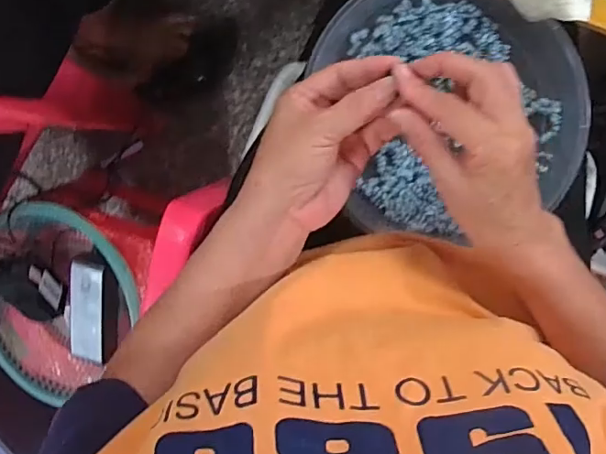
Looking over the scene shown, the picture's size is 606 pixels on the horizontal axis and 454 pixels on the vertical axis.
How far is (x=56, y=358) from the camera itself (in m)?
0.711

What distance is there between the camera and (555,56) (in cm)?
43.4

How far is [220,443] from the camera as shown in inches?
9.91

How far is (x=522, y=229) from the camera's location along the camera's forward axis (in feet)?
1.102

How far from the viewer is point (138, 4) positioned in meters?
0.910

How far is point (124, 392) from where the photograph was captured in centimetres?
35.1

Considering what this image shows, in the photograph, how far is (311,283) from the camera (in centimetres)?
37.7

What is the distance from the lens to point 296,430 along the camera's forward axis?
0.250 meters
